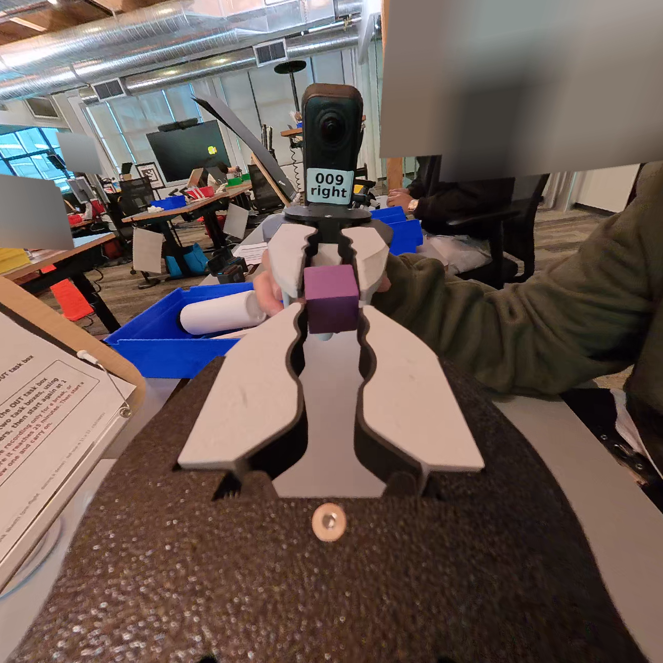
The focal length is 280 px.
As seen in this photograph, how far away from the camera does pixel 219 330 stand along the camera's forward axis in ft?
1.97

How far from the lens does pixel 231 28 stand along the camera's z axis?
4354 millimetres

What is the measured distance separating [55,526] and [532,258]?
1.48 meters

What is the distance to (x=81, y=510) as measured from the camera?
33.9 cm

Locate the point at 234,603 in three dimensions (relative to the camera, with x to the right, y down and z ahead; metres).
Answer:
(-0.014, 0.039, 0.040)

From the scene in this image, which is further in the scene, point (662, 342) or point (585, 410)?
point (585, 410)

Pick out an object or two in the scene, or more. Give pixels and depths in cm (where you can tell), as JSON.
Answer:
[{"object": "green sleeve", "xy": [520, 308], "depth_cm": 34.8}, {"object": "blue bin", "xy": [161, 340], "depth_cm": 46.0}, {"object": "white roll", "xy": [222, 315], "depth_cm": 57.0}, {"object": "purple block", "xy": [332, 299], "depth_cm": 12.9}, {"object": "grey table", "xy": [559, 477]}, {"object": "printed sheet", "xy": [39, 423], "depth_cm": 26.8}]

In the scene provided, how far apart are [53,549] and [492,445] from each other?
0.47 metres

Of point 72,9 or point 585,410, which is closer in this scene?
point 585,410

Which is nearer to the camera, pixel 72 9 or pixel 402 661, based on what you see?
pixel 402 661

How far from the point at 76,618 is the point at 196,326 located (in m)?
0.62

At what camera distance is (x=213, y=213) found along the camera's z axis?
3.92 metres

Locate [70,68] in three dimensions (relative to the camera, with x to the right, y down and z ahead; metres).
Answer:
(-4.199, -4.238, 4.477)

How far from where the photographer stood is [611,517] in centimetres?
25.3

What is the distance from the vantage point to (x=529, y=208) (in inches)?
40.23

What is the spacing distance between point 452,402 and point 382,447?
0.080 ft

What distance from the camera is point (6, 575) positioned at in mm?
202

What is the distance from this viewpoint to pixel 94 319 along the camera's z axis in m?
2.71
